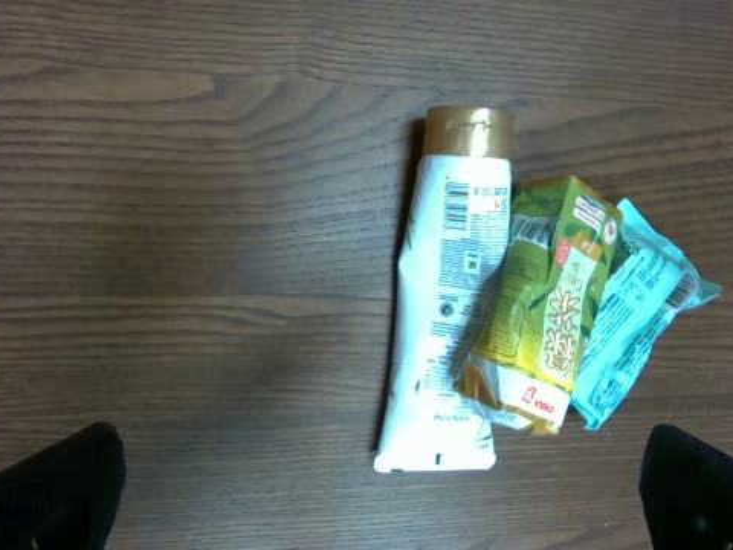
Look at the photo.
For alignment with the white barcode at (455, 191), the direction of travel is right.
The lateral move that lines the hand up with the tube at (435, 437) is 3.6 centimeters to the right.
The packet at (523, 359) is located 16.5 centimeters from the end effector's fingertips.
